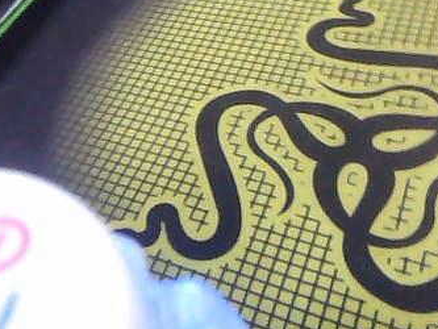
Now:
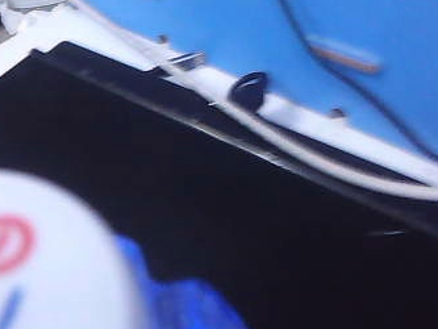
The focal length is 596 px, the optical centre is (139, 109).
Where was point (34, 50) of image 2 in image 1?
out of view
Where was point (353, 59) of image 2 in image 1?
out of view
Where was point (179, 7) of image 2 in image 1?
out of view
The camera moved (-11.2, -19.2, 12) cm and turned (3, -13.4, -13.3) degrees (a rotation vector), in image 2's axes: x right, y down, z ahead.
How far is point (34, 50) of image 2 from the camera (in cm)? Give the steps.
Same point in image 1: out of view, so can't triangulate
Depth ≈ 38.7 cm
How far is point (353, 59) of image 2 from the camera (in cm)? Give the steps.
Same point in image 1: out of view, so can't triangulate
Depth ≈ 30.4 cm
